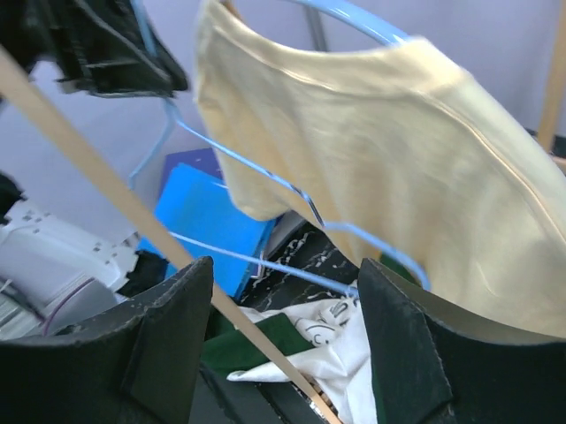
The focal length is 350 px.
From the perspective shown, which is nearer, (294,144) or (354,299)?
(294,144)

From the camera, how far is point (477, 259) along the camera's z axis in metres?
0.23

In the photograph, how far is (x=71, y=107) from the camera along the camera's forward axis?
2.329 ft

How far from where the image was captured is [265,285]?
667 mm

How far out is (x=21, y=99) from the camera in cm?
16.0

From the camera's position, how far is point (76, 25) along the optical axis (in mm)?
242

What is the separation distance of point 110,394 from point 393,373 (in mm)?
72

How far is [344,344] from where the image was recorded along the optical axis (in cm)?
45.6

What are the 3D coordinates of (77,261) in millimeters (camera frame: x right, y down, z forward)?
(-329, 73, 540)

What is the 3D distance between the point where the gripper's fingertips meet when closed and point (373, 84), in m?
0.12

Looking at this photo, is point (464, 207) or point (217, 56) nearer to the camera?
point (464, 207)

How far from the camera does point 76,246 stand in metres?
0.53

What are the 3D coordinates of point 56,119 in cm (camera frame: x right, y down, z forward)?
(-11.4, -4.7, 16.9)

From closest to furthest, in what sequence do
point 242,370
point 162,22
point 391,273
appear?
1. point 391,273
2. point 242,370
3. point 162,22

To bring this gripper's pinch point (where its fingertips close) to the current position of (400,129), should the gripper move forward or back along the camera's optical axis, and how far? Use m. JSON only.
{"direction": "forward", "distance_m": 0.059}

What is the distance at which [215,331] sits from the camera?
545 millimetres

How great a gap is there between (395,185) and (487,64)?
61.8cm

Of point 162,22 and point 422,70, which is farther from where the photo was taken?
point 162,22

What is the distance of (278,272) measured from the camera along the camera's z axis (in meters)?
0.68

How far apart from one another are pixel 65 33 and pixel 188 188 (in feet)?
1.76

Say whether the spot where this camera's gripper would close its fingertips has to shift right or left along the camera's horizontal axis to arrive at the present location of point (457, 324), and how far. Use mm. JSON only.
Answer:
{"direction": "right", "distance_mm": 39}

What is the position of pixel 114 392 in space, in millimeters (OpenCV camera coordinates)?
(-33, 34, 65)

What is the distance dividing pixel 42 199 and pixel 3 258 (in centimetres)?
14.9

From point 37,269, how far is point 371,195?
0.82 m

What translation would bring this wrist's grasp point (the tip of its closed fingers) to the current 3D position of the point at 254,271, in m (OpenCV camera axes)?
(-0.059, 0.085, 0.501)

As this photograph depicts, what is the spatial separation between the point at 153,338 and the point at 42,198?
2.771 ft

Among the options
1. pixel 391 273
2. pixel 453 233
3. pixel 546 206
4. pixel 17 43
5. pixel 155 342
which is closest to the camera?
pixel 155 342
